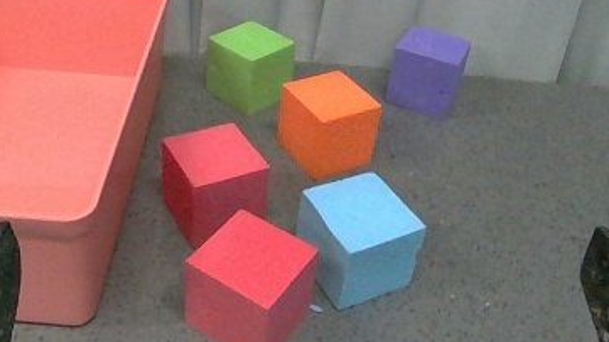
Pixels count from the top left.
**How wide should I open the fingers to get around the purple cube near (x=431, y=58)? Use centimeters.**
Maybe 6 cm.

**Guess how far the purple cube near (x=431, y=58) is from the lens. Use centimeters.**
Roughly 63 cm.

